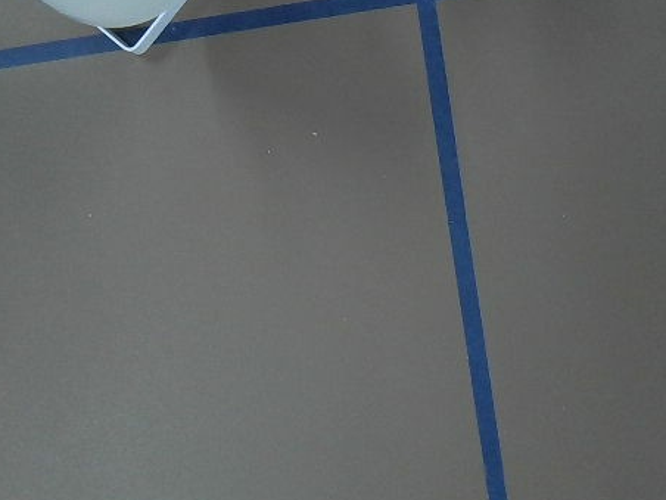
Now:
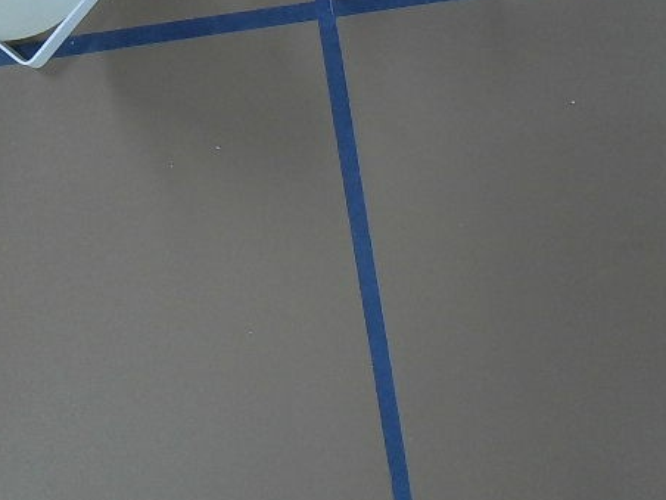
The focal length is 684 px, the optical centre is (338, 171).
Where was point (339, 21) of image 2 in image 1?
[439, 4]
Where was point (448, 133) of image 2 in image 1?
[551, 120]
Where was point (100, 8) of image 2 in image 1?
out of view
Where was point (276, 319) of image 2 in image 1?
[371, 306]
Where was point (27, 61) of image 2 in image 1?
[130, 47]
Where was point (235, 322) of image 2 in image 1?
[329, 308]
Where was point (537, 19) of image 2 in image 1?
[648, 0]
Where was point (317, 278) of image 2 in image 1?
[413, 266]
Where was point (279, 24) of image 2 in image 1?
[377, 8]
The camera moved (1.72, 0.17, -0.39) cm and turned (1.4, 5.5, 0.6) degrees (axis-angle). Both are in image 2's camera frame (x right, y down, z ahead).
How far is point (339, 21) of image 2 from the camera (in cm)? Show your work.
Same point in image 1: (439, 4)
Lens distortion: small
Corrected for the turn = (439, 4) rotated by (-1.4, -5.5, -0.6) degrees = (371, 22)
Parallax in x = 371 - 339 = 32 px
Pixels from centre = 371 - 338 = 33 px
Depth = (focal length * move right - pixels from centre * move ahead) / parallax = (684 * 1.72 - 33 * (-0.39)) / 32 = (1176.48 - (-12.87)) / 32 = 1189.35 / 32 = 37.2 cm
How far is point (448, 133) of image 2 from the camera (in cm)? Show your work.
Same point in image 1: (551, 120)
Lens distortion: small
Corrected for the turn = (551, 120) rotated by (-1.4, -5.5, -0.6) degrees = (480, 136)
Parallax in x = 480 - 448 = 32 px
Pixels from centre = 480 - 338 = 142 px
Depth = (focal length * move right - pixels from centre * move ahead) / parallax = (684 * 1.72 - 142 * (-0.39)) / 32 = (1176.48 - (-55.38)) / 32 = 1231.86 / 32 = 38.5 cm
